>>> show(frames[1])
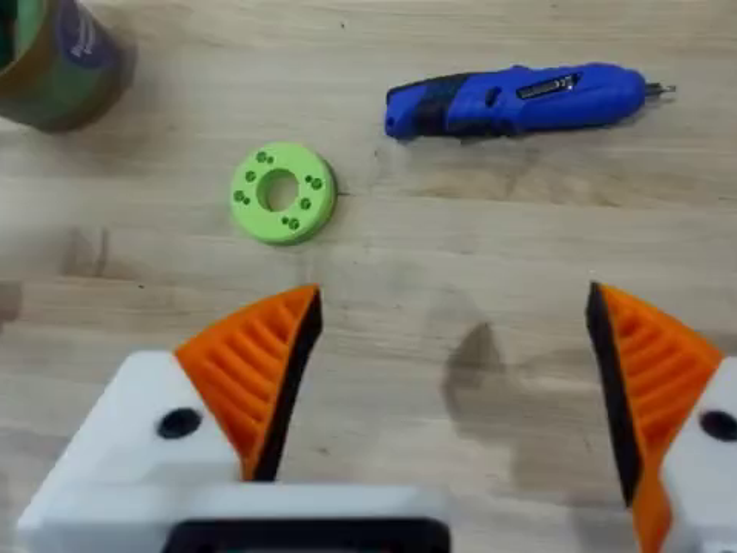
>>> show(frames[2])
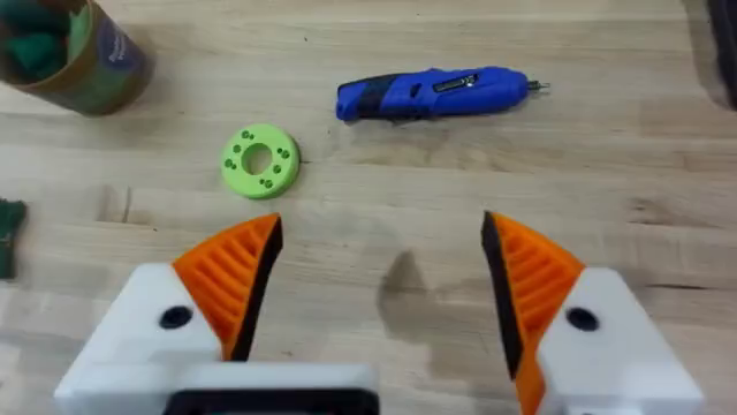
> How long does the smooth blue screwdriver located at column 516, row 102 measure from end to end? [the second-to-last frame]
231 mm
